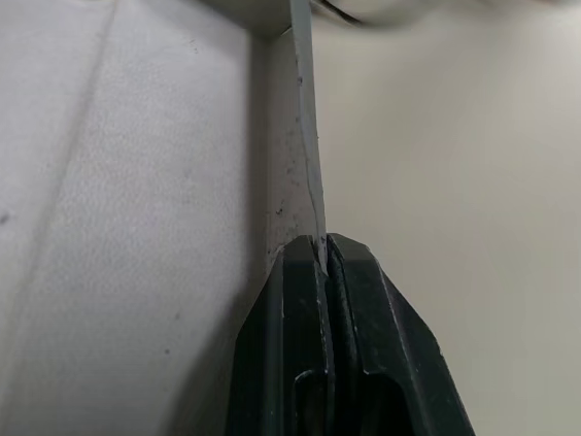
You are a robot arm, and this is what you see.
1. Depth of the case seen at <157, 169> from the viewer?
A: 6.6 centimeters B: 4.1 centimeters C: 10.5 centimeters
C
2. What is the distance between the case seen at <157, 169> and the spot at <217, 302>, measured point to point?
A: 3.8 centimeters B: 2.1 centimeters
A
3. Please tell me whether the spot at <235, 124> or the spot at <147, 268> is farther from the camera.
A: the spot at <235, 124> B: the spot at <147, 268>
A
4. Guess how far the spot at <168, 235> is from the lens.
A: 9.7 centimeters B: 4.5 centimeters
A
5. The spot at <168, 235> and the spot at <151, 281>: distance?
1.3 centimeters.
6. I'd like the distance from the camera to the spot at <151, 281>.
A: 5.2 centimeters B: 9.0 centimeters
B
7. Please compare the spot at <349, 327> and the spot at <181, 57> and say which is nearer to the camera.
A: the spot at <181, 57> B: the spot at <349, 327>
B
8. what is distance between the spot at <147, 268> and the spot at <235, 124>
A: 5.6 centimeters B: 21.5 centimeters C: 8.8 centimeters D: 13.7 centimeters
A
